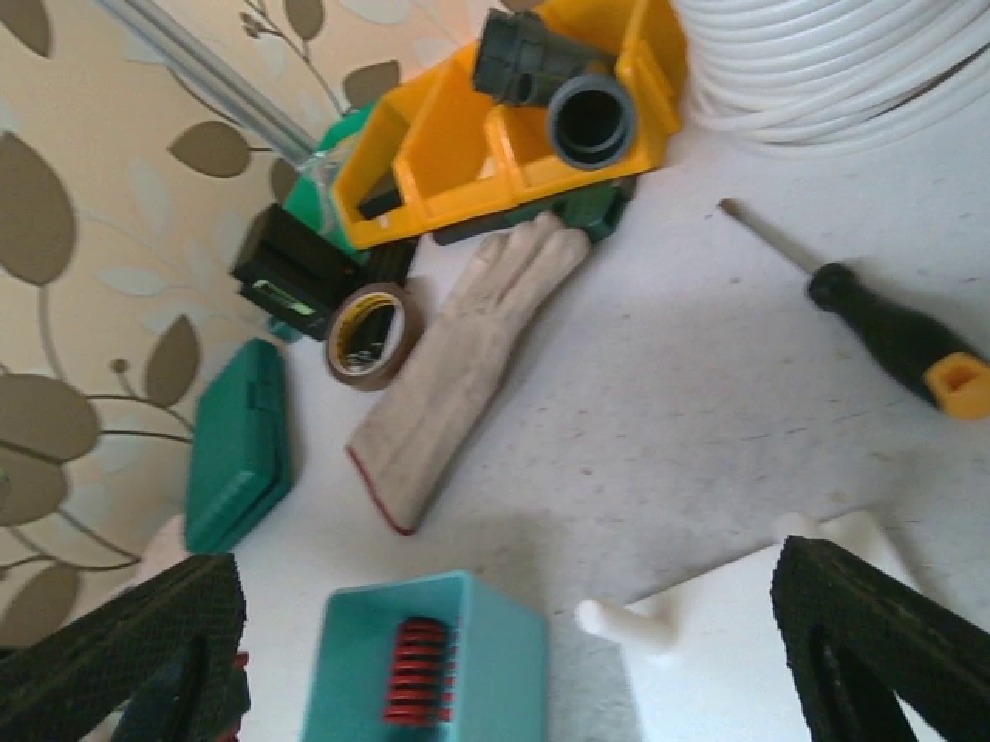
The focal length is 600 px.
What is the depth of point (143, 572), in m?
0.617
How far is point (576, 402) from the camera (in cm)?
38.0
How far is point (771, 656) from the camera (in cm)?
24.5
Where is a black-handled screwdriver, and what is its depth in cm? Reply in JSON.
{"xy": [913, 347], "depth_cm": 24.1}
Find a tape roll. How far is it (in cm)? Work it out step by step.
Pixel: (368, 377)
Edges: (344, 382), (400, 288)
Apparent span = √((400 - 344)² + (382 - 288)²) = 109 px
Real span ≈ 9.7 cm
Distance from the camera = focal length · real span / apparent span = 600 · 9.7 / 109 = 53.4 cm
